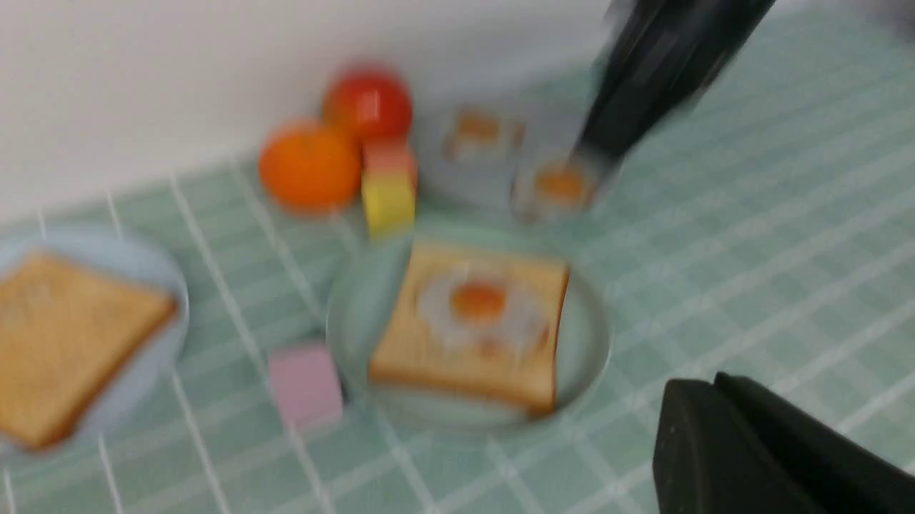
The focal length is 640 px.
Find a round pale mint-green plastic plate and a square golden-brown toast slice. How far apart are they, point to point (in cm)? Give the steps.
Round pale mint-green plastic plate: at (449, 415), depth ≈ 39.3 cm
Square golden-brown toast slice: at (477, 368), depth ≈ 39.4 cm
Gap across the image ≈ 3.3 cm
Depth gap = 39.4 - 39.3 = 0.1 cm
Straight-line distance = sqrt(gap across the image^2 + depth gap^2) = sqrt(3.3^2 + 0.1^2) = 3.3 cm
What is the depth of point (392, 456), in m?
0.377
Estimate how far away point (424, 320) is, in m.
0.415
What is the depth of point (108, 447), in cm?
36.6
